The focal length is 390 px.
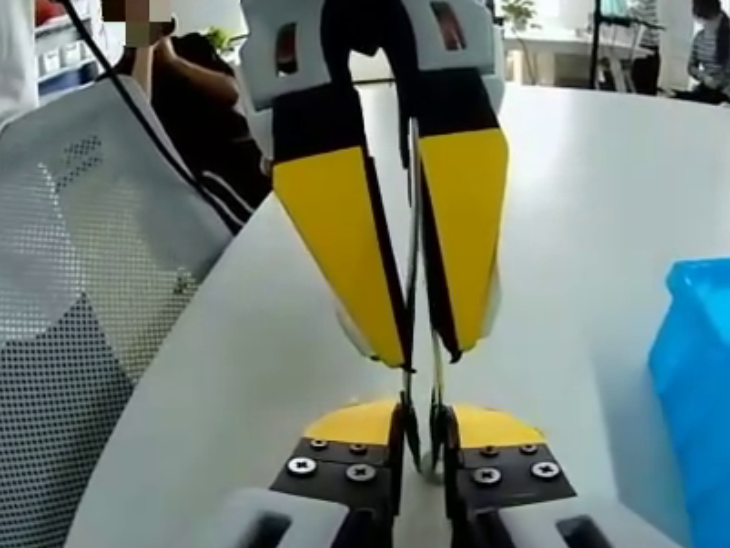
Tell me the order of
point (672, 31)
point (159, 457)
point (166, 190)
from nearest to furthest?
point (159, 457) → point (166, 190) → point (672, 31)

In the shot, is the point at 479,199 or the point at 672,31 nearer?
the point at 479,199

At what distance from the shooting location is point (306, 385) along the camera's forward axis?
17.2cm

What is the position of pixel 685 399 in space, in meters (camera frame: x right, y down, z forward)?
(0.118, 0.053, 0.103)

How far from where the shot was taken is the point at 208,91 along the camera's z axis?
935 millimetres

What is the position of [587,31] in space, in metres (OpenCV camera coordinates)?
(1.328, -1.489, 1.725)

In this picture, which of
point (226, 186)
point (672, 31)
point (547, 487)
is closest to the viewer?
point (547, 487)

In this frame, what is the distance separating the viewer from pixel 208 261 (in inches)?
10.75

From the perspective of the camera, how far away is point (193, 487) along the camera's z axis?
0.436ft

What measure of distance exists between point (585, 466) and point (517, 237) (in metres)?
0.160

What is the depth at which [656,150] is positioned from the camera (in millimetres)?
329

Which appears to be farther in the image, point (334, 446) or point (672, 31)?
point (672, 31)

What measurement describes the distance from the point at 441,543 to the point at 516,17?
3219 mm

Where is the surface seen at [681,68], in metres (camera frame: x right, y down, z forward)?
(3.259, -2.116, 2.552)

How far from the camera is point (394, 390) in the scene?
0.536ft

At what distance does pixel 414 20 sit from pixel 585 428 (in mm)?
161

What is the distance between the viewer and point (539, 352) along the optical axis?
6.48 inches

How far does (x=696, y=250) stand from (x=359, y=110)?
9.99 inches

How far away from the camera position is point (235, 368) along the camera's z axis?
184 mm

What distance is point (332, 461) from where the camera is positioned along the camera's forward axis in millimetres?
80

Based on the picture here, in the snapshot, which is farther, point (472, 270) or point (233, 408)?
point (233, 408)

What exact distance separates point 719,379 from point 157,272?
302 mm

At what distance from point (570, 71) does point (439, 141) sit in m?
2.839
